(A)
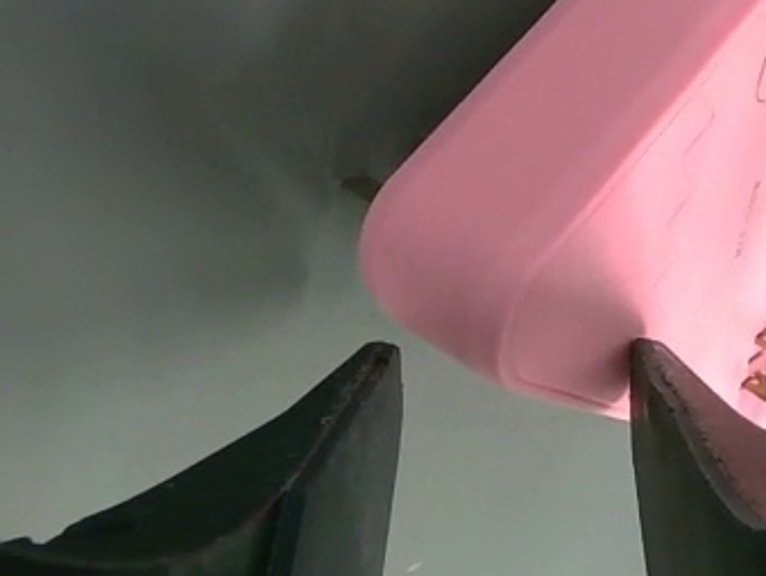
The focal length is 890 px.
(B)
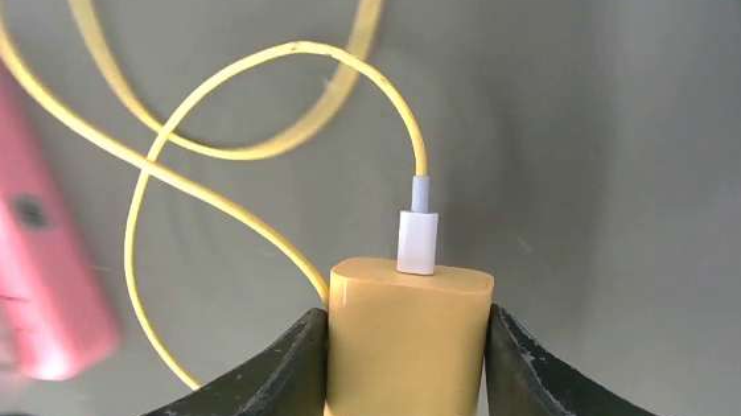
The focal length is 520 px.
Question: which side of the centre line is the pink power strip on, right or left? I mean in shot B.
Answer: left

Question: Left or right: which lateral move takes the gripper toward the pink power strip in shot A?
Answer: right

